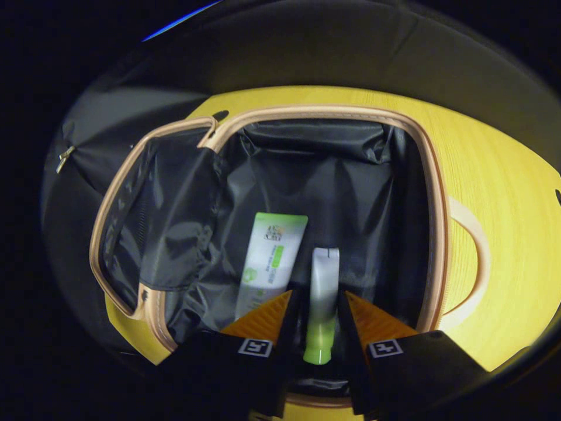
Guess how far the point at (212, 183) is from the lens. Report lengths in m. 0.186
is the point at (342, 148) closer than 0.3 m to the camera yes
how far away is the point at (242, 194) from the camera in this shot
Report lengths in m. 0.216
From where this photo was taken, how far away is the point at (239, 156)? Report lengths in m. 0.218
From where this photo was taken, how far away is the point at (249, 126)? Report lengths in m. 0.197
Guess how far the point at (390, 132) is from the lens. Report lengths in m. 0.144
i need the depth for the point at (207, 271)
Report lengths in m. 0.186
